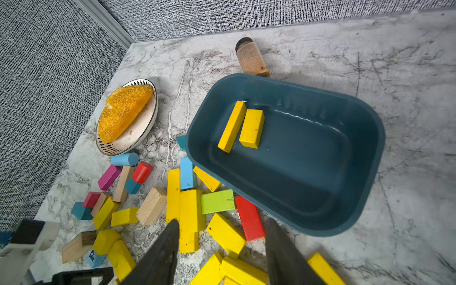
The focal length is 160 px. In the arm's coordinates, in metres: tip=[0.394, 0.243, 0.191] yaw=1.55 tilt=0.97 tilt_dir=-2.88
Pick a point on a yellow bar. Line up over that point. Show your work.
Yellow bar: at (238, 114)
Spot straight below the gripper: (265, 224)
Gap right in the picture ≈ -0.026 m
Gap up in the picture ≈ 0.167 m
Picture right, in the arm's axes = (cos(yaw), sin(yaw)) = (cos(1.55), sin(1.55)) = (0.021, 1.000)
Picture up, in the arm's axes = (-sin(yaw), cos(yaw)) = (-1.000, 0.021)
Move = gap right × picture right + gap up × picture up = -0.026 × (0.021, 1.000) + 0.167 × (-1.000, 0.021) = (-0.168, -0.022) m
Target = tip + move = (0.394, 0.243) + (-0.168, -0.022) = (0.226, 0.221) m
Length of the move = √((-0.168)² + (-0.022)²) = 0.169 m
Lined up before the move (within 0.02 m)? 0.169 ≥ 0.02, so no
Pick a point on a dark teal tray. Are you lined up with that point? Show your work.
Dark teal tray: at (306, 177)
Spot straight below the gripper: (265, 224)
Gap right in the picture ≈ 0.067 m
Gap up in the picture ≈ 0.060 m
Picture right, in the arm's axes = (cos(yaw), sin(yaw)) = (cos(1.55), sin(1.55)) = (0.021, 1.000)
Picture up, in the arm's axes = (-sin(yaw), cos(yaw)) = (-1.000, 0.021)
Move = gap right × picture right + gap up × picture up = 0.067 × (0.021, 1.000) + 0.060 × (-1.000, 0.021) = (-0.059, 0.068) m
Target = tip + move = (0.394, 0.243) + (-0.059, 0.068) = (0.335, 0.311) m
Length of the move = √((-0.059)² + 0.068²) = 0.090 m
Lined up (within 0.02 m)? 0.090 ≥ 0.02, so no
